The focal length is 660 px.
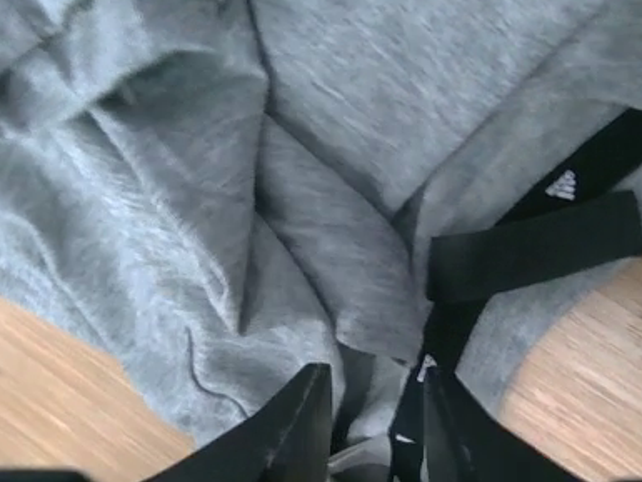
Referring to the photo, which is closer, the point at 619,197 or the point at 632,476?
the point at 619,197

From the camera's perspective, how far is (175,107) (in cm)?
16.1

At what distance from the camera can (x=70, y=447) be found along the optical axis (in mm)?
309

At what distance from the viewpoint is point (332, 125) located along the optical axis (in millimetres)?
161

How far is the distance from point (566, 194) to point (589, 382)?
5.4 centimetres

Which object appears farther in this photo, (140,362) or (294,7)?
(140,362)

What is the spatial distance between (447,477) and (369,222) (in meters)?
0.068

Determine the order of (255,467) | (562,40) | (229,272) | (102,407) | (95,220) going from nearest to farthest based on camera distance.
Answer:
(255,467) → (562,40) → (229,272) → (95,220) → (102,407)

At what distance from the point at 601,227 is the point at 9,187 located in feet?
0.539

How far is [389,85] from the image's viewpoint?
14.9cm

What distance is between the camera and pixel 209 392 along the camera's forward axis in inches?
7.30

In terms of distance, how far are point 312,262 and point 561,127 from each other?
0.209 ft

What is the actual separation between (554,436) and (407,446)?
4.4cm

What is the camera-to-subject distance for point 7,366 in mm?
305

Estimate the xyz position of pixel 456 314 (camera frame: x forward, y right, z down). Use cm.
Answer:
(16.3, 3.4, 1.9)

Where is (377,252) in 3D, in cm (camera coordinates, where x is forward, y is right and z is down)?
(15.3, 1.3, 0.3)

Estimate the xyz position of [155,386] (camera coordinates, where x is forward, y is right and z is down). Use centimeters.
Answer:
(20.6, -5.1, 4.5)

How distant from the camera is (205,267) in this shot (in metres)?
0.148

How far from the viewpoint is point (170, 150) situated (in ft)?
0.526

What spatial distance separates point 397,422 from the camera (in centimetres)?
17.5

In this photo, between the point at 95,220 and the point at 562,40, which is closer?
the point at 562,40

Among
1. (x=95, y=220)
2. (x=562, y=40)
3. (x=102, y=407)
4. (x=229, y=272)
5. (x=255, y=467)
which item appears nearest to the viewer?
(x=255, y=467)

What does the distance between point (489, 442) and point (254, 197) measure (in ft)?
0.287
